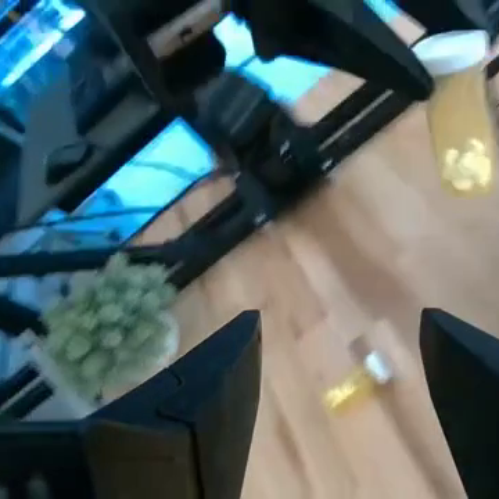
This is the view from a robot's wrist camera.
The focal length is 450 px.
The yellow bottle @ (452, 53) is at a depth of 17.2 cm.
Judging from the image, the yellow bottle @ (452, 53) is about 6.5 cm long.
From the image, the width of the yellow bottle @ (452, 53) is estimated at 2.5 cm.
